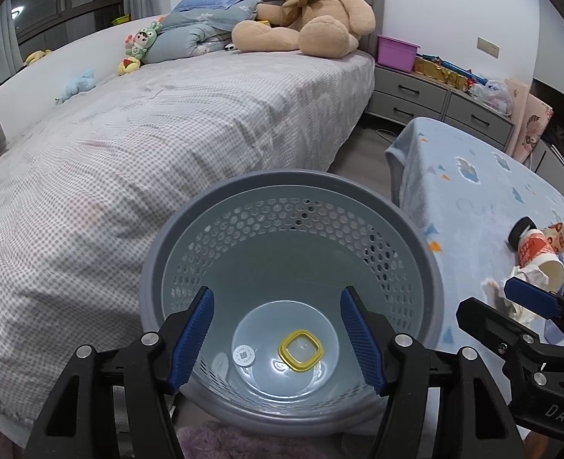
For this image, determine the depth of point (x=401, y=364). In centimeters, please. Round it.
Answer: Maybe 6 cm.
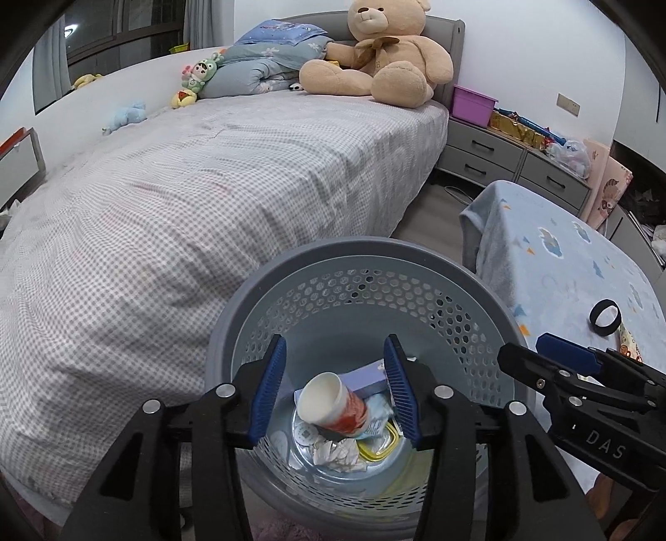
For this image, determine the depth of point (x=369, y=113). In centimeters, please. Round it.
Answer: Maybe 55 cm.
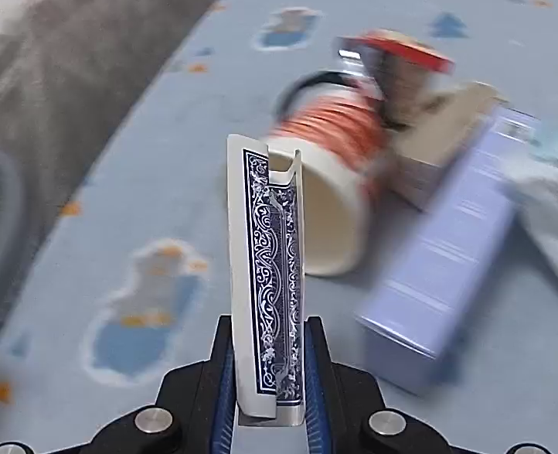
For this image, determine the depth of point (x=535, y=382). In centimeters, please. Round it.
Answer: Maybe 18 cm.
